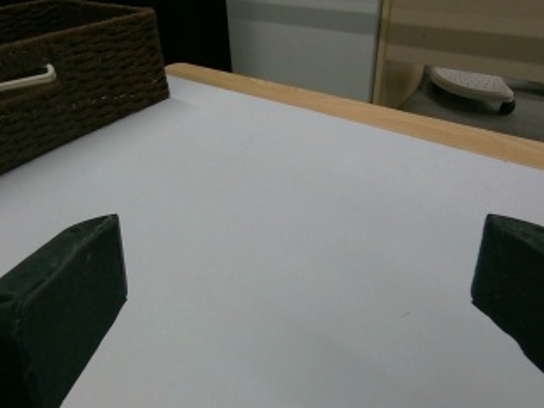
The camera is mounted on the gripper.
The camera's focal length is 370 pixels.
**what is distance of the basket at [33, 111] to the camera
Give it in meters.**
0.403 m

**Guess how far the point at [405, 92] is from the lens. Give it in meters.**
1.793 m

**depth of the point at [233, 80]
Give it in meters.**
0.619 m

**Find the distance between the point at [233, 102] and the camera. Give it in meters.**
0.511 m

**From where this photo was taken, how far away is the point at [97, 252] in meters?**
0.077 m

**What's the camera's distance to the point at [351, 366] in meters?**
0.216 m

